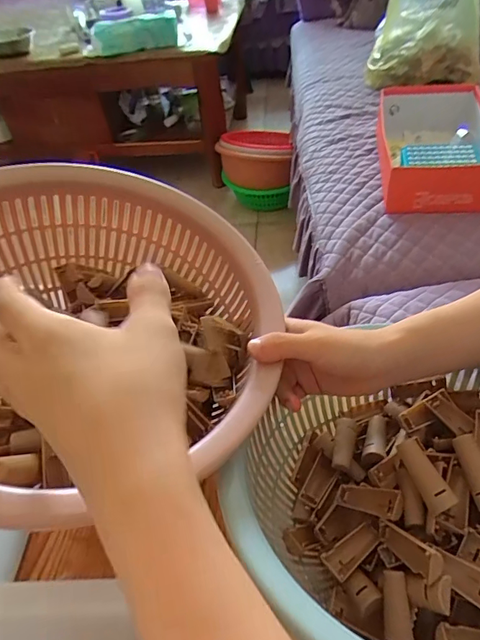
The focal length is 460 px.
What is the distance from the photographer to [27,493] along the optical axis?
9.48 inches

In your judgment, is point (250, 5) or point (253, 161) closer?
point (253, 161)

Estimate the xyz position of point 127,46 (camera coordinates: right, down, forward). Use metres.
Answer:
(-0.348, -0.849, 1.422)

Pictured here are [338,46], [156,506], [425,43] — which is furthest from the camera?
[338,46]

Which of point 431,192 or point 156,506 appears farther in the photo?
point 431,192

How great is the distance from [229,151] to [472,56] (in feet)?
2.38

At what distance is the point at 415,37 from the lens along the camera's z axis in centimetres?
101.1

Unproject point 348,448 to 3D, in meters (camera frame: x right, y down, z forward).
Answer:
(0.091, 0.108, 0.378)

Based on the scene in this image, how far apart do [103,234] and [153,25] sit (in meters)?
1.30

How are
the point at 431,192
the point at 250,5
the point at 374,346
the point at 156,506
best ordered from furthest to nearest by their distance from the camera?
1. the point at 250,5
2. the point at 431,192
3. the point at 374,346
4. the point at 156,506

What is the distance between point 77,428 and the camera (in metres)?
0.16

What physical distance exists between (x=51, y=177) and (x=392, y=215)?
0.62 m

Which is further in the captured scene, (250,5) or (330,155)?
(250,5)

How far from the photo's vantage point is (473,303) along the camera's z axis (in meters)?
0.35

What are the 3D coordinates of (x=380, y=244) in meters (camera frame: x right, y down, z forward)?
(0.245, -0.131, 0.787)

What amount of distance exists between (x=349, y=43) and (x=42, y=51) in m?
1.02

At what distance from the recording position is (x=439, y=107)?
0.92 meters

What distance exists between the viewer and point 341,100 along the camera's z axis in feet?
3.73

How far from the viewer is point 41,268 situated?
420 mm

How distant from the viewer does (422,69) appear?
3.412 feet

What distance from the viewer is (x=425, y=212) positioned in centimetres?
79.9

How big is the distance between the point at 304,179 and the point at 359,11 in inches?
31.67

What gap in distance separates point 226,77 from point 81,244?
1574mm
